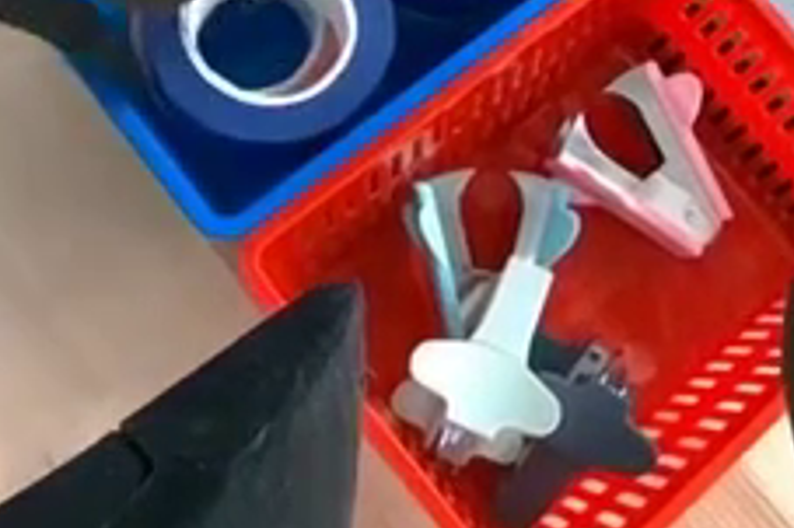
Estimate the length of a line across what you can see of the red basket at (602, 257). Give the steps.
Actual size ≈ 11.1 cm
Edges: (458, 81), (750, 439)
Size in pixels = √((750 − 458)² + (439 − 81)²) = 462 px
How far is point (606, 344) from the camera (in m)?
0.320
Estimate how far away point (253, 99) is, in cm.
27.5
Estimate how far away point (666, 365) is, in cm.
32.3
